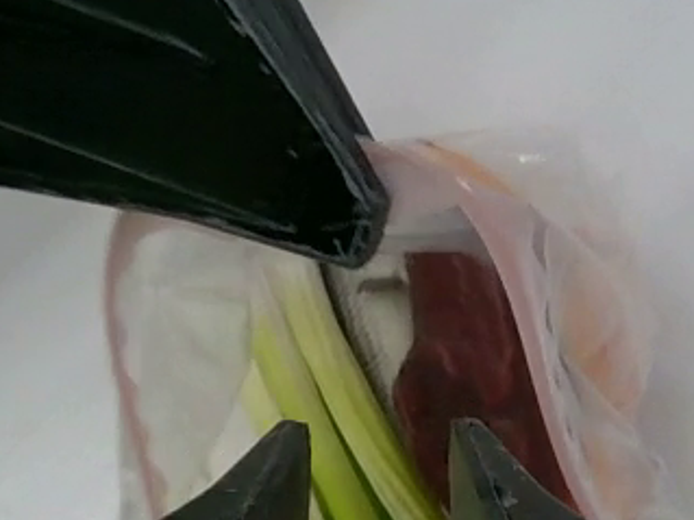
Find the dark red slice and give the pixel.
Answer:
(462, 364)

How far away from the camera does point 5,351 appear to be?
466mm

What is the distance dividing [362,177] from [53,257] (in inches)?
16.01

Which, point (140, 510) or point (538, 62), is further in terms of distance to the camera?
point (538, 62)

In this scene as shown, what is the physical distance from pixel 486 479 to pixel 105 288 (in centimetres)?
36.7

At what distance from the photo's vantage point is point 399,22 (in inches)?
21.25

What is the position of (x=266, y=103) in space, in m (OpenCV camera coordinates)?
(-0.011, -0.022, 0.122)

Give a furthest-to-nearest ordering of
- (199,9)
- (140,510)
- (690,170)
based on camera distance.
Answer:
(690,170)
(140,510)
(199,9)

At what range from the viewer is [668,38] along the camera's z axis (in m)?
0.48

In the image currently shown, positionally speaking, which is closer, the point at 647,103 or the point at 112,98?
the point at 112,98

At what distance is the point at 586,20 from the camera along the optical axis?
1.647 ft

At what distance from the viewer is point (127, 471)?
1.327ft

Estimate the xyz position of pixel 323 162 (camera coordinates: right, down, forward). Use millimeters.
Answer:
(-3, -14, 125)

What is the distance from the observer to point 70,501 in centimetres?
40.4

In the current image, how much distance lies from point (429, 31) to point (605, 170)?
0.506 feet

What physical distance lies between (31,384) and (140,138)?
14.12 inches

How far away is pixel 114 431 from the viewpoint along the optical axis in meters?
0.42

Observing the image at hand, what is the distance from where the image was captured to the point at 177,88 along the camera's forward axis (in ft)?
0.40

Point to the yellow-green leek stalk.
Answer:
(355,447)
